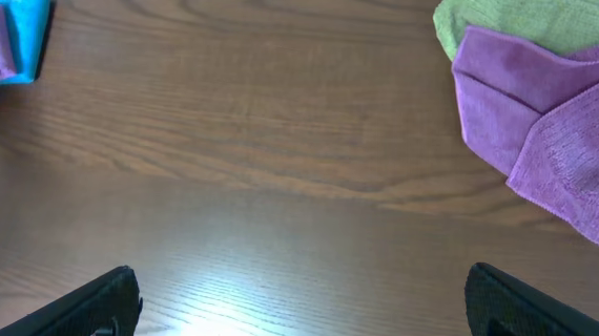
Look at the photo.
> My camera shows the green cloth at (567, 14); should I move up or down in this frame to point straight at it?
Up.
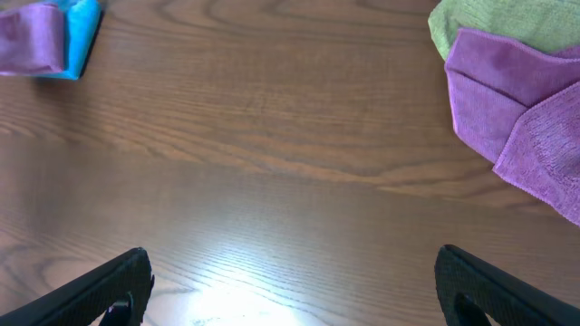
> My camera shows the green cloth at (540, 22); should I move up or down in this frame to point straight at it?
Up.
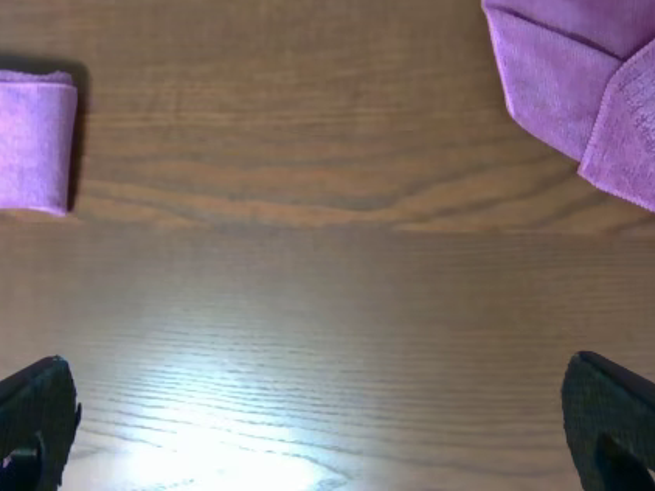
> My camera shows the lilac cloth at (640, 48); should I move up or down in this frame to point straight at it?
Up.
